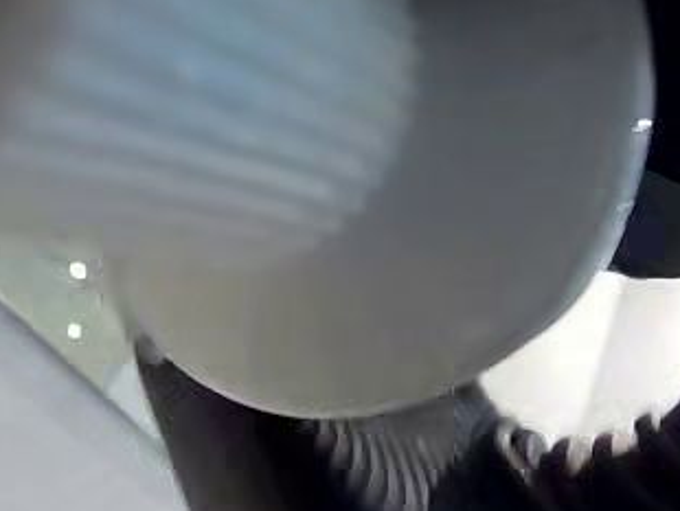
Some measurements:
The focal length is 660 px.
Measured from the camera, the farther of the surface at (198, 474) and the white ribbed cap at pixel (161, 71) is the surface at (198, 474).
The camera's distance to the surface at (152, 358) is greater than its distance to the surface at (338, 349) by 27 mm.
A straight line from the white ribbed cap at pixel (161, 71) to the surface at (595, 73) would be 39 mm long.
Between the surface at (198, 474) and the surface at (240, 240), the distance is 33 mm.
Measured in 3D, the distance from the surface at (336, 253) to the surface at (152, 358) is 44 mm.
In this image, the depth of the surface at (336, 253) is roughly 68 mm.
